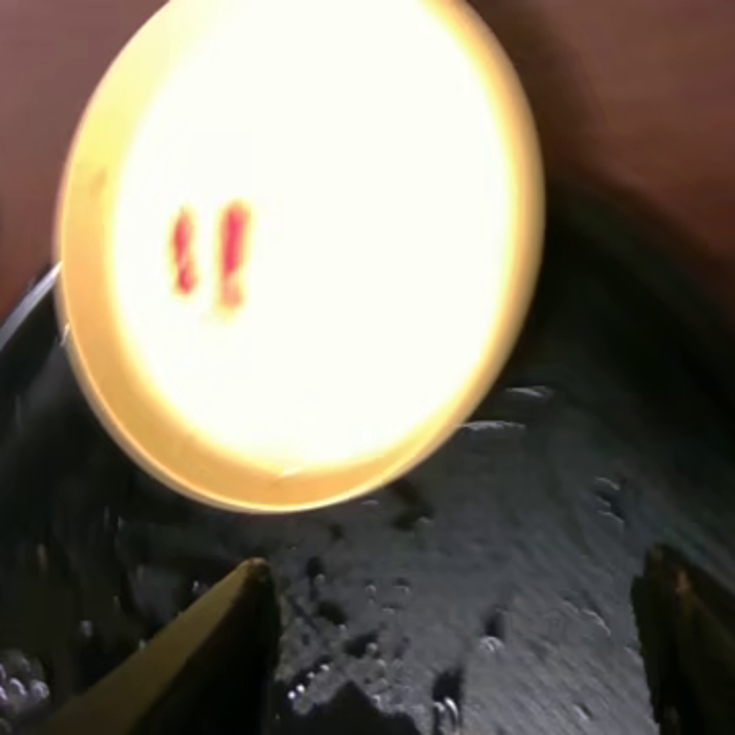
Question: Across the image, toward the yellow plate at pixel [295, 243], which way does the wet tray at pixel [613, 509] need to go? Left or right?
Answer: left

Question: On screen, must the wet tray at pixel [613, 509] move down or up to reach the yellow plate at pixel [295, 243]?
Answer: up

